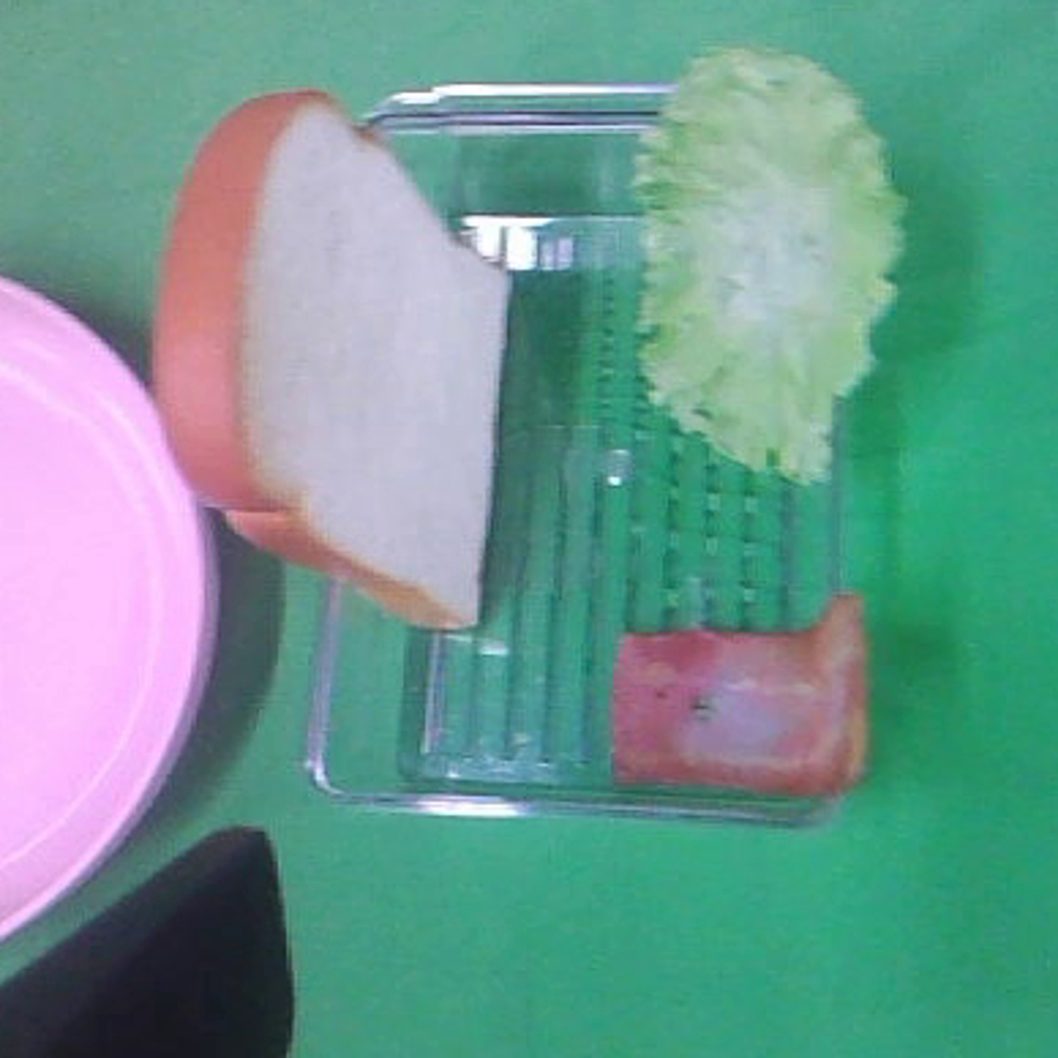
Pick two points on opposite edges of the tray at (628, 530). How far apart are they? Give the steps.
True span ≈ 21.0 cm
Opposite edges: (570, 813), (588, 85)
Span in pixels = √((588 − 570)² + (813 − 85)²) = 728 px
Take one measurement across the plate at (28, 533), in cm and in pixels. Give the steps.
True span ≈ 17.0 cm
Opposite edges: (31, 293), (31, 917)
Span in pixels = 917 − 293 = 624 px
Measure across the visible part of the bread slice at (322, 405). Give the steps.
True span ≈ 10.1 cm
Opposite edges: (308, 565), (349, 120)
Span in pixels = √((349 − 308)² + (565 − 120)²) = 447 px
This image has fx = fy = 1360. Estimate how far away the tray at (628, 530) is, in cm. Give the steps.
Depth = focal length × true span / span in pixels = 1360 × 21.0 / 728 = 39.2 cm
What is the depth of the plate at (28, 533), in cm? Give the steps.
Depth = focal length × true span / span in pixels = 1360 × 17.0 / 624 = 37.1 cm
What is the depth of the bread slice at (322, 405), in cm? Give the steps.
Depth = focal length × true span / span in pixels = 1360 × 10.1 / 447 = 30.7 cm
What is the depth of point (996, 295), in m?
0.397
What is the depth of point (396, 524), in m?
0.333
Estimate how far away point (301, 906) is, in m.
0.375
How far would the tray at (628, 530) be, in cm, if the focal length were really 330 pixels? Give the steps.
Depth = focal length × true span / span in pixels = 330 × 21.0 / 728 = 9.5 cm
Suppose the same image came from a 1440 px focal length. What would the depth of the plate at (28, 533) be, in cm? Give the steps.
Depth = focal length × true span / span in pixels = 1440 × 17.0 / 624 = 39.2 cm
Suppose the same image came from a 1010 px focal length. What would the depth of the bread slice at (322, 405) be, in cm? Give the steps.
Depth = focal length × true span / span in pixels = 1010 × 10.1 / 447 = 22.8 cm
